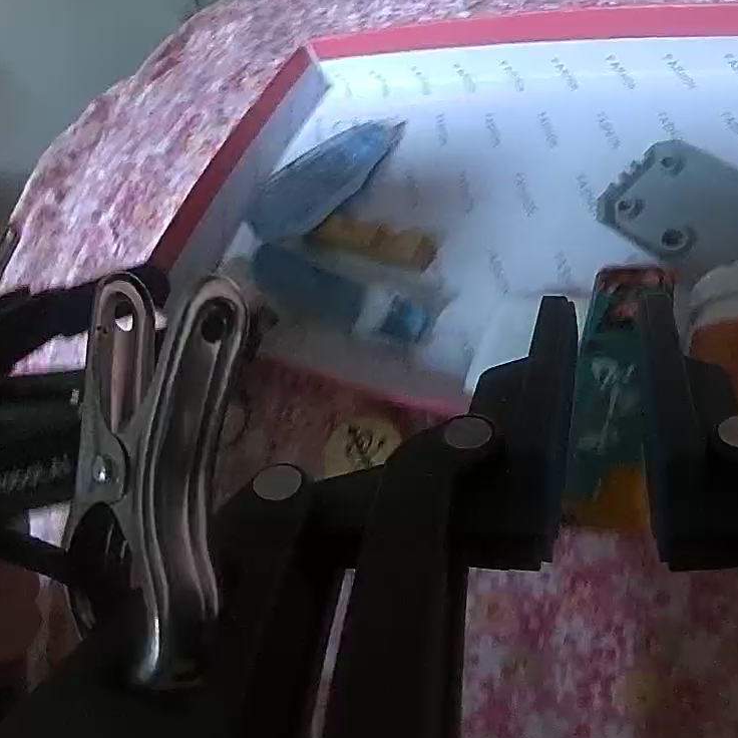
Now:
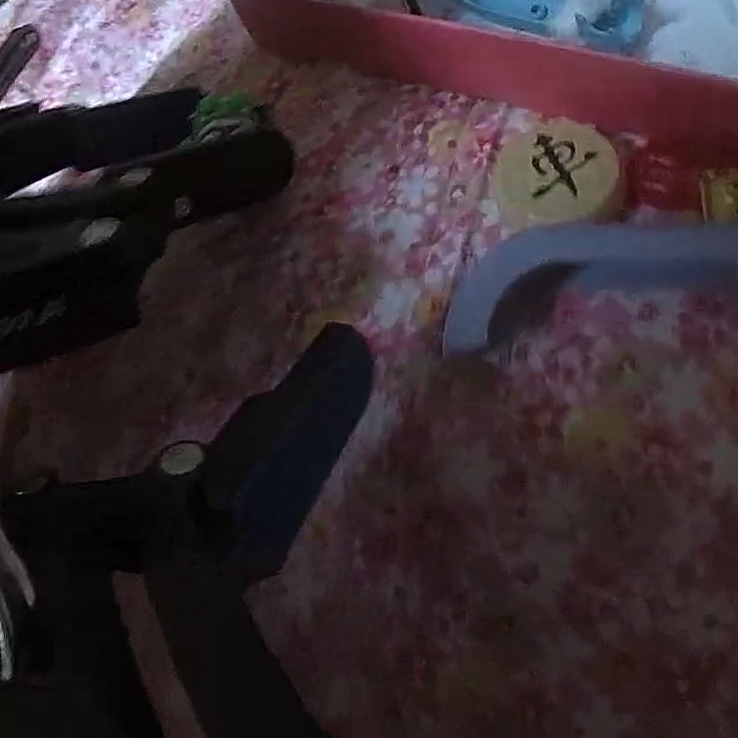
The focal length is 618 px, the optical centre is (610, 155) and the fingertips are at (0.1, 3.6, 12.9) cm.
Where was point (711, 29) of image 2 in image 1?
[484, 304]
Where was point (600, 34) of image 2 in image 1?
[385, 337]
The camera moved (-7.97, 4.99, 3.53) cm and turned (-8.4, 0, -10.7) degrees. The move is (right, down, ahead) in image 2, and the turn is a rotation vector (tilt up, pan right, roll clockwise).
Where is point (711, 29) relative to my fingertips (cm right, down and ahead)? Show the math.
Same point in image 1: (484, 304)
Lens distortion: small
Without the rotation = (484, 304) rotated by (8.4, 0, 10.7) degrees = (470, 186)
Disparity in x = 470 - 711 = -241 px
Pixels from centre = 470 - 610 = -140 px
Depth = (focal length * move right - pixels from centre * move ahead) / disparity = (618 * (-7.97) - (-140) * 3.53) / (-241) = (-4925.46 - (-494.2)) / (-241) = -4431.26 / (-241) = 18.4 cm
Right of the camera = (x - centre x) * depth / focal length = (711 - 610) * 18.4 / 618 = 3.0 cm
Down from the camera = (y - centre y) * depth / focal length = (29 - 155) * 18.4 / 618 = -3.8 cm
Offset = (right, down, depth) - fingertips = (3.0, -3.8, 18.4) - (0.1, 3.6, 12.9) = (2.9, -7.4, 5.5) cm
Would the fingertips close on that exact spot? no
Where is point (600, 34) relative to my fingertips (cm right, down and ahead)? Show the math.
Same point in image 1: (385, 337)
Lens distortion: too large to triangulate
Depth: about 16.3 cm
Right of the camera = (x - centre x) * depth / focal length = (600 - 610) * 16.3 / 618 = -0.3 cm
Down from the camera = (y - centre y) * depth / focal length = (34 - 155) * 16.3 / 618 = -3.2 cm
Offset = (right, down, depth) - fingertips = (-0.3, -3.2, 16.3) - (0.1, 3.6, 12.9) = (-0.4, -6.8, 3.4) cm
Would the fingertips close on that exact spot? no
